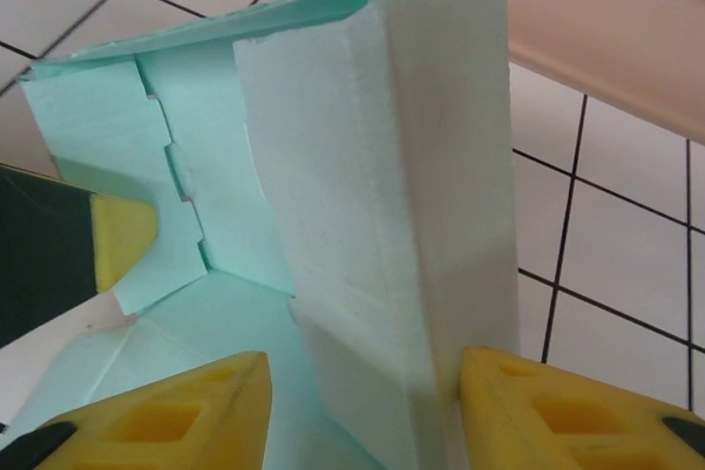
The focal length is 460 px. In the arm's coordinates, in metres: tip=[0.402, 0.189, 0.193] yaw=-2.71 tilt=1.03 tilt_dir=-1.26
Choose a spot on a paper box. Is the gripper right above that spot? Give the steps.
Paper box: at (377, 151)
Spot straight below the gripper: (347, 390)
Offset right in the picture: about -0.004 m
Offset up in the picture: about 0.027 m
Picture right, in the arm's axes = (cos(yaw), sin(yaw)) = (cos(-2.71), sin(-2.71)) = (-0.908, -0.418)
Picture up, in the arm's axes = (-sin(yaw), cos(yaw)) = (0.418, -0.908)
Move = offset right * picture right + offset up * picture up = -0.004 * (-0.908, -0.418) + 0.027 * (0.418, -0.908) = (0.015, -0.023) m
Goal = tip + move = (0.402, 0.189) + (0.015, -0.023) = (0.417, 0.166) m
Distance to move = sqrt(0.015^2 + (-0.023)^2) = 0.027 m
Lined up (within 0.02 m)? 0.027 >= 0.02, so no
